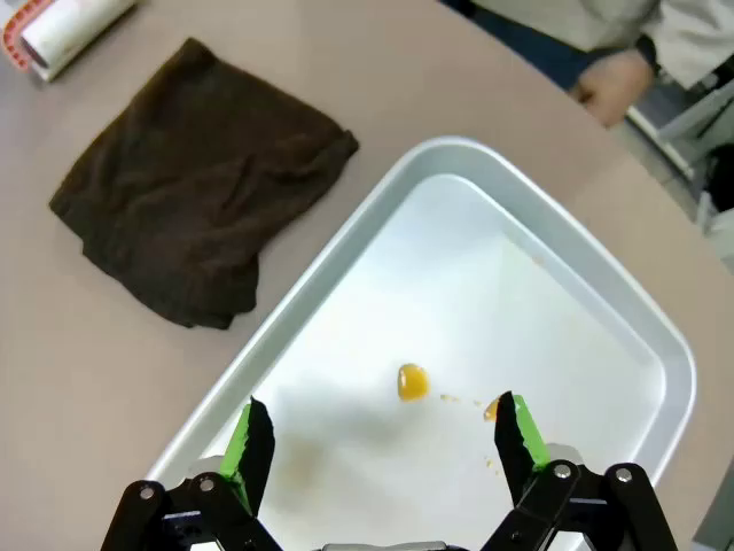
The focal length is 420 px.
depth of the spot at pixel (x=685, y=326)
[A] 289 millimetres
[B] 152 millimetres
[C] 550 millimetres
A
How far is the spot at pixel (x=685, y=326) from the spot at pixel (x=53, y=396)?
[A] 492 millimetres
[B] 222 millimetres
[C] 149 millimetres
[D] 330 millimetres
A
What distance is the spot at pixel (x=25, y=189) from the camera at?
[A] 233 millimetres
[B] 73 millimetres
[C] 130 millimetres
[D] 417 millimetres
A
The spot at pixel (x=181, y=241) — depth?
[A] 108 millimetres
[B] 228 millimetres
B
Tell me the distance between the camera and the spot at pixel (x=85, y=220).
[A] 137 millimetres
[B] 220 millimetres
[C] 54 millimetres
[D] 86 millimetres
B
